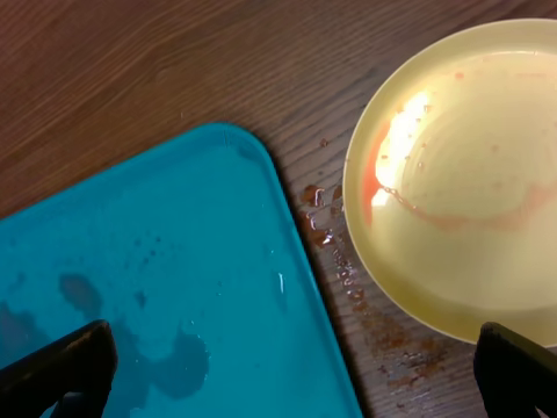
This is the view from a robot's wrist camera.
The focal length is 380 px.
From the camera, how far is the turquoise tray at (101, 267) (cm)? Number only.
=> 33.2
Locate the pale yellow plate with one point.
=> (518, 174)
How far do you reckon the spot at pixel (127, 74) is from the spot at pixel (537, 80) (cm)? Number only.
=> 30.3
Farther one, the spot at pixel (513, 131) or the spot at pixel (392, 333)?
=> spot at pixel (392, 333)
